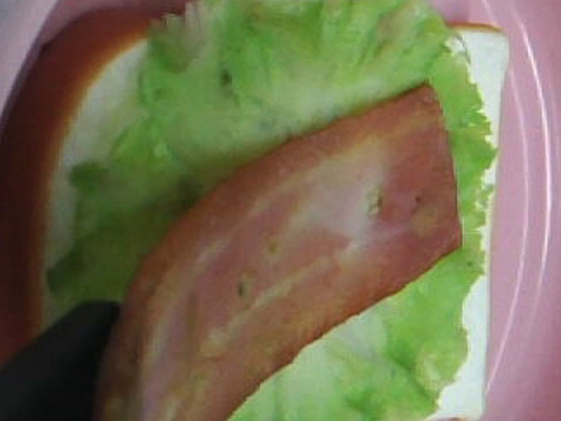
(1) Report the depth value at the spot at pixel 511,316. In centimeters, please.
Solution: 27
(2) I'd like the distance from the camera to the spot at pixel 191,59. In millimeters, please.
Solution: 157
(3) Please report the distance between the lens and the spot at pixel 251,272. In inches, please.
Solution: 5
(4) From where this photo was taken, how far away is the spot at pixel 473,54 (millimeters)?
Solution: 215
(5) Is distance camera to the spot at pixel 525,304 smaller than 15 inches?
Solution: yes
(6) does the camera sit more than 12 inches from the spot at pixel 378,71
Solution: no
